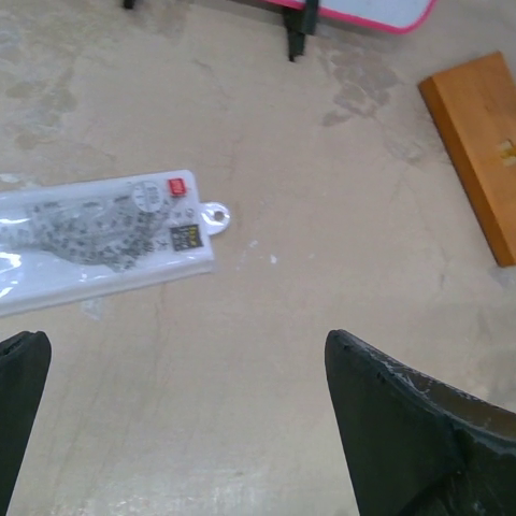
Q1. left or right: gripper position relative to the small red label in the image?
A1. right

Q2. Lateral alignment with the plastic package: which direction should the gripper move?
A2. left

